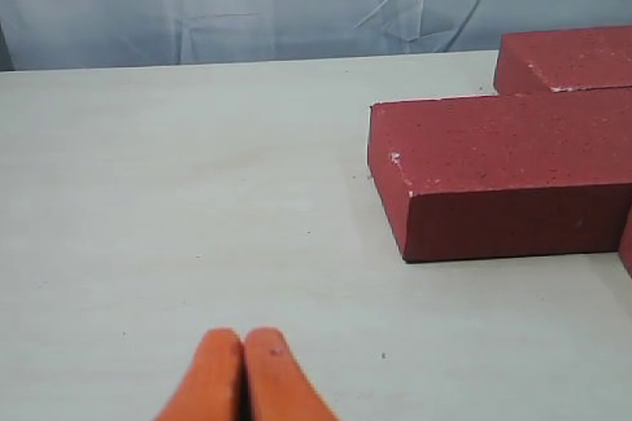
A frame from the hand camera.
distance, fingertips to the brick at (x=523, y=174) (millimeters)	302
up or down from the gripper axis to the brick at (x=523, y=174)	down
